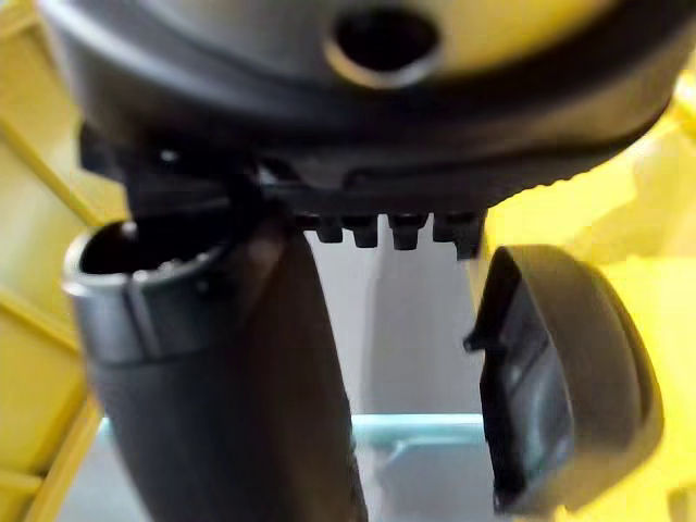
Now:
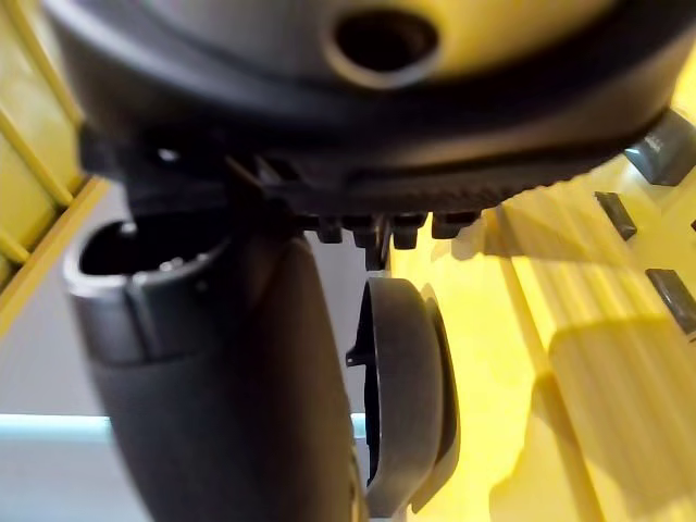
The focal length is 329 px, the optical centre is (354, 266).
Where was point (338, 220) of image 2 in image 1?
on the gripper
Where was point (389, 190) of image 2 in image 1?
on the gripper
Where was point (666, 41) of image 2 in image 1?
on the gripper
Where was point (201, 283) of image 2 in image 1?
on the gripper
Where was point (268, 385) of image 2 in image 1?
on the gripper
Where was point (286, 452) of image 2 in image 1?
on the gripper
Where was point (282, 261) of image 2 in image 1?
on the gripper
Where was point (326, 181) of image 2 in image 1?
on the gripper
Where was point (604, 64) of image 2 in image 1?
on the gripper
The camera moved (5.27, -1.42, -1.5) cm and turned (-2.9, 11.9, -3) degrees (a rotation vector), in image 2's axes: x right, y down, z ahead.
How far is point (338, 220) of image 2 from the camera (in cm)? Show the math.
In image 1: it moves with the camera, so can't triangulate
Estimated depth ~ 10.0 cm
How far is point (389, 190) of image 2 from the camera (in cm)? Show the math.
In image 1: it moves with the camera, so can't triangulate
Estimated depth ~ 6.4 cm
